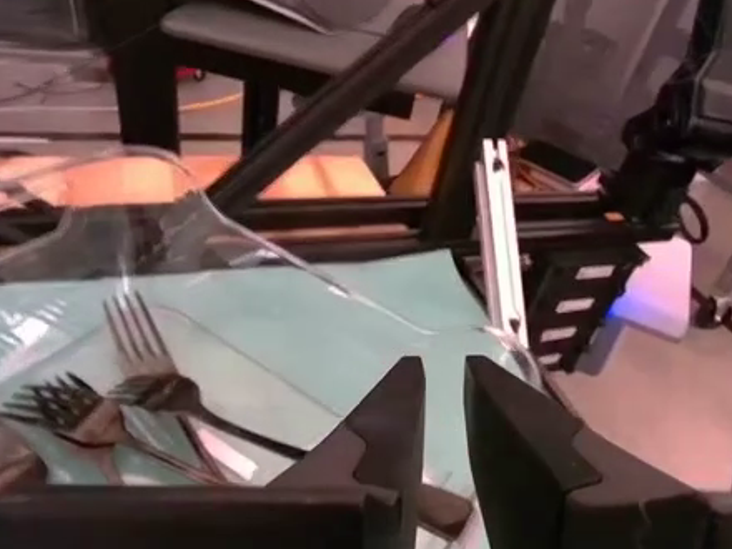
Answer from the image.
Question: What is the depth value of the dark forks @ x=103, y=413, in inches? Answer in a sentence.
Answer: I'd say 11.0in.

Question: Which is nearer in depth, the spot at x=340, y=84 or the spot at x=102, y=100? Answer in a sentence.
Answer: That would be the spot at x=340, y=84.

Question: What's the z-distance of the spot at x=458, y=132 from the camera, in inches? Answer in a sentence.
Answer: It's roughly 15.3in from the lens.

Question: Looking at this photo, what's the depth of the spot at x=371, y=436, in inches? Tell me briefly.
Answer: Somewhere near 2.7in.

